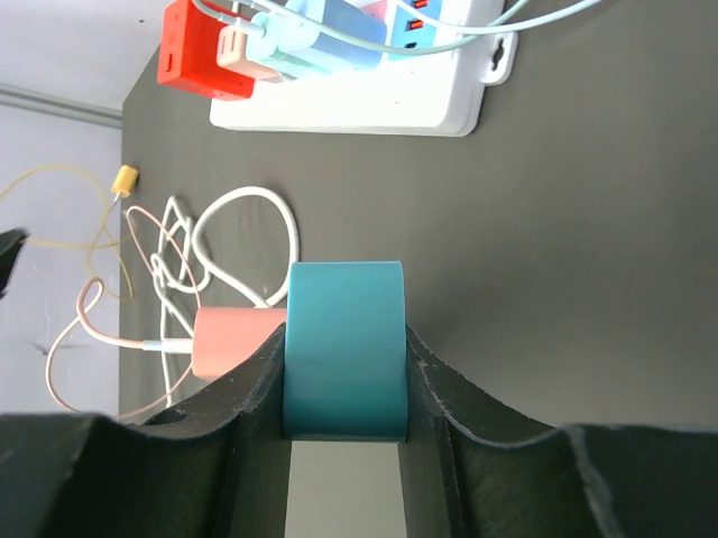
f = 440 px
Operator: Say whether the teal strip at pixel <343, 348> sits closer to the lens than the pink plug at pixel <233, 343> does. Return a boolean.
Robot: True
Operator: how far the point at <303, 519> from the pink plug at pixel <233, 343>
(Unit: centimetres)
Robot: Around 24.1 cm, point to point.
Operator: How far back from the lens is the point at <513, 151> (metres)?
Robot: Somewhere near 0.210 m.
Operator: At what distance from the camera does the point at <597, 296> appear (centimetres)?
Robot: Roughly 17.9 cm from the viewpoint.
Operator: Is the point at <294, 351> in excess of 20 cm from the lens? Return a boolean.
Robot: False
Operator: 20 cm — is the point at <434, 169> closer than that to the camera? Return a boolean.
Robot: False
